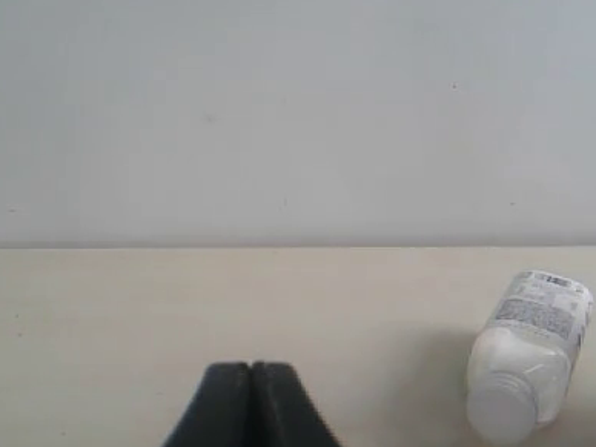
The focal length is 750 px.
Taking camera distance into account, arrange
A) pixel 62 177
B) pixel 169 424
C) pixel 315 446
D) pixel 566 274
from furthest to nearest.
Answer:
1. pixel 566 274
2. pixel 62 177
3. pixel 169 424
4. pixel 315 446

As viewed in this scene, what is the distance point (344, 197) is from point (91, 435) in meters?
0.37

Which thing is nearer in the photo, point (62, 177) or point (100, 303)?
point (100, 303)

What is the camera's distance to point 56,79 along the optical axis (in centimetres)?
62.4

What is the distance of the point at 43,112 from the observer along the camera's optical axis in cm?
63.4

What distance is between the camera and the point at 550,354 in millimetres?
483

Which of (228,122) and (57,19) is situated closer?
(57,19)

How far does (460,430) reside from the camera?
49.7 cm

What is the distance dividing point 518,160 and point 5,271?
0.49 m

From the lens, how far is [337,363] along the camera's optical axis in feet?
1.81

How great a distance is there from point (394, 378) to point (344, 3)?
0.32m

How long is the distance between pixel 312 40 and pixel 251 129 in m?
0.10

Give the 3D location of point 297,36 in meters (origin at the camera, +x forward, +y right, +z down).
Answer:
(0.656, -0.001, -0.163)

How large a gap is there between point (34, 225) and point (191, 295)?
171 millimetres

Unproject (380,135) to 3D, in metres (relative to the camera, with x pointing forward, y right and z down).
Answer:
(0.718, 0.077, -0.083)

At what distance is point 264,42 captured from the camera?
2.140ft

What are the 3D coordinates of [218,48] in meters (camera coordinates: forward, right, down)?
(0.645, -0.068, -0.150)

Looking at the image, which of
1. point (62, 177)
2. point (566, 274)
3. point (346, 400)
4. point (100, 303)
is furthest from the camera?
point (566, 274)

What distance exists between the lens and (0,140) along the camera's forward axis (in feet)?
2.09

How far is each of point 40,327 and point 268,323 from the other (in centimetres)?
17.2

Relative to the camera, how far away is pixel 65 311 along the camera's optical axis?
0.58 metres

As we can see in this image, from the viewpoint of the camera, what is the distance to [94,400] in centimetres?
47.9

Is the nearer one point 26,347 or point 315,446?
point 315,446
